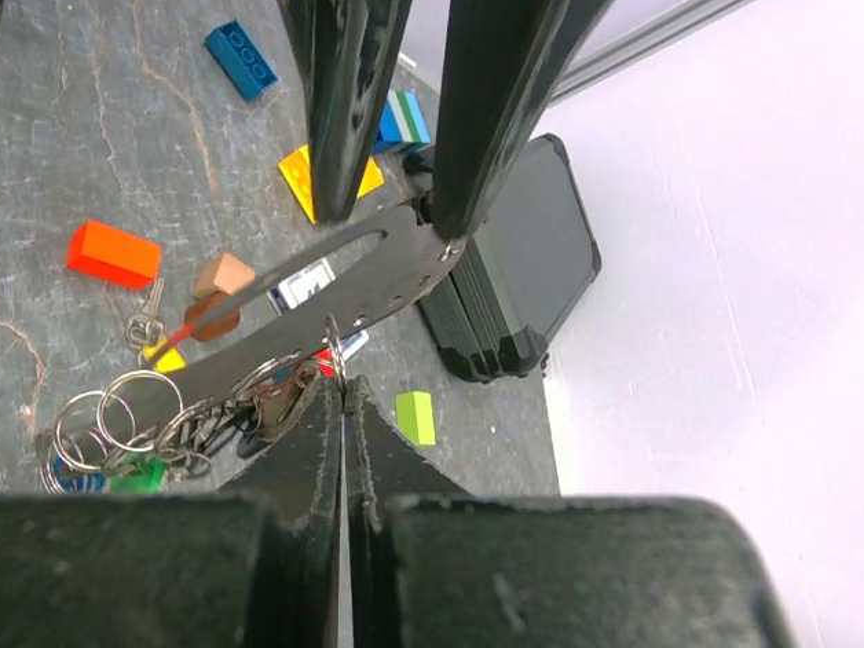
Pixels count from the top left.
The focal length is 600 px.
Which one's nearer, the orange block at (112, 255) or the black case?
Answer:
the orange block
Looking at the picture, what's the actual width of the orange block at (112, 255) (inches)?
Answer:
1.3 inches
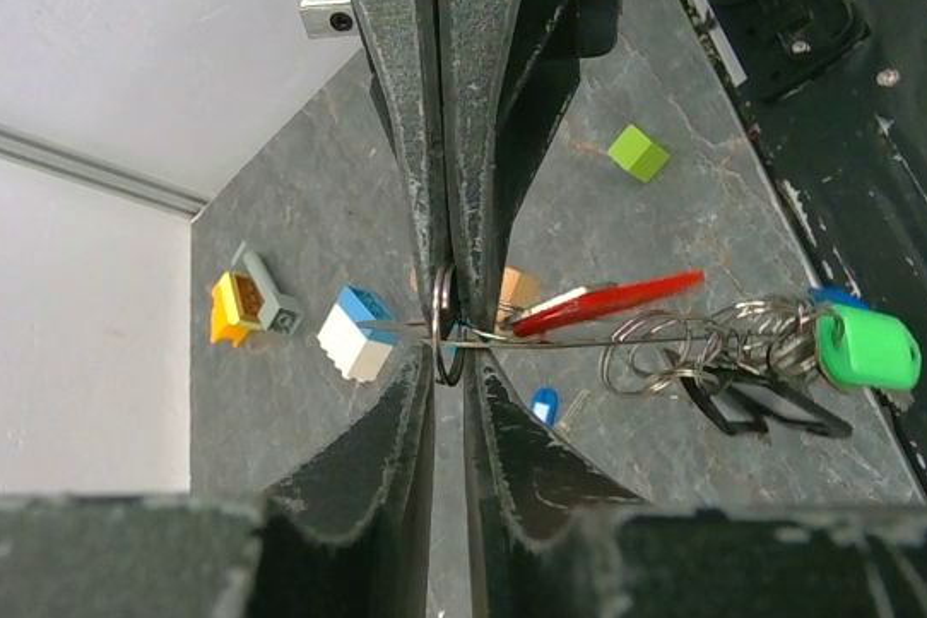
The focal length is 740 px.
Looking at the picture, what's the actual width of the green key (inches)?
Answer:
0.8 inches
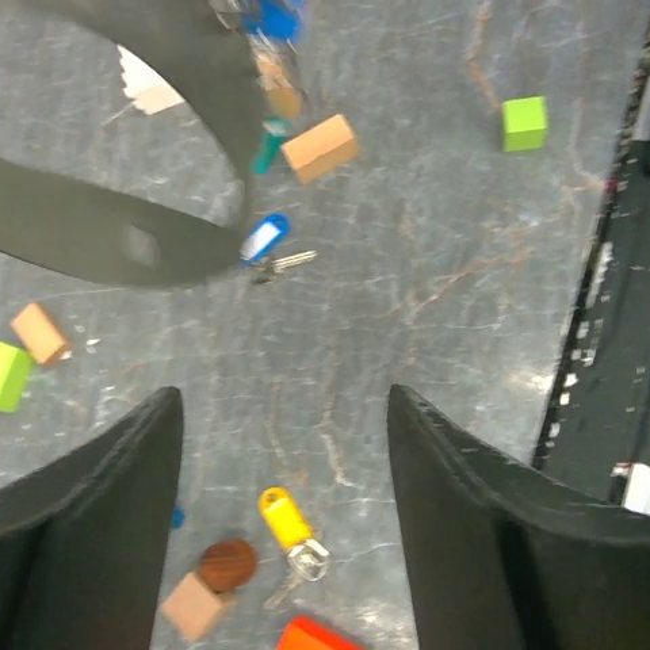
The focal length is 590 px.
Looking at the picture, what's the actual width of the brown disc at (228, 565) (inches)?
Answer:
1.4 inches
